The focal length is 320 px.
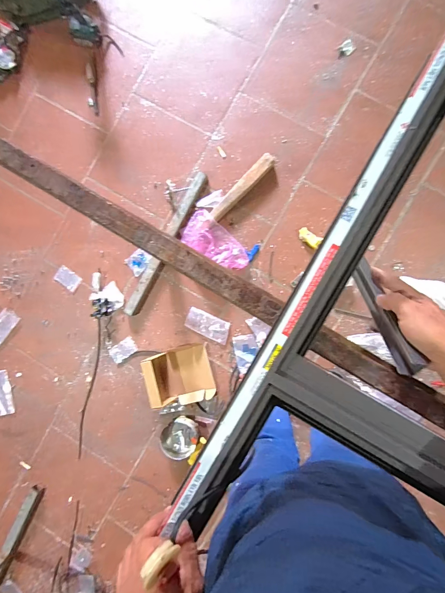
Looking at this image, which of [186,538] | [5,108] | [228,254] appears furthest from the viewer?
[5,108]

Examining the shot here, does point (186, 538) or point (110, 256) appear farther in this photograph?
point (110, 256)

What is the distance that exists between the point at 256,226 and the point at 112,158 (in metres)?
0.698

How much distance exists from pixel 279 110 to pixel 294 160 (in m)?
0.221

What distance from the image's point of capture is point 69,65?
137.5 centimetres

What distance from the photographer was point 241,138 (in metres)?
1.276

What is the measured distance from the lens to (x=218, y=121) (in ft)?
4.237

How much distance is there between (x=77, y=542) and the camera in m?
1.312

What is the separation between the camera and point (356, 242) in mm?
379

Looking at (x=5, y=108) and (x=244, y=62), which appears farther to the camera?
(x=5, y=108)

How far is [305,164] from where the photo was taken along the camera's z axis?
1238 mm

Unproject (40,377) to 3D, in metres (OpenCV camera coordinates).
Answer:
(-0.783, 0.349, 1.357)

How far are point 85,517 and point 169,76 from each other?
1874 mm

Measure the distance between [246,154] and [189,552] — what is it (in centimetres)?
126.6

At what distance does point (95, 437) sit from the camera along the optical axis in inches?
51.72

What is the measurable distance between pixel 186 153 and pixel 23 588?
194.7 centimetres

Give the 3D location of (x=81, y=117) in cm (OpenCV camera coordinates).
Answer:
(-61.0, -77.2, 136.1)

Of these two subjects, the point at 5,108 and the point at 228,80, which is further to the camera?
the point at 5,108

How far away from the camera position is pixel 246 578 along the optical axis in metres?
0.309

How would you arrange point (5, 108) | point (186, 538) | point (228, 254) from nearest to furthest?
point (186, 538) → point (228, 254) → point (5, 108)

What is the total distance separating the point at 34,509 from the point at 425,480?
1571 mm

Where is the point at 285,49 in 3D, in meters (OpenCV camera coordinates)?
(0.251, -0.987, 1.259)

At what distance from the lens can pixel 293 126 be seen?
4.128 feet
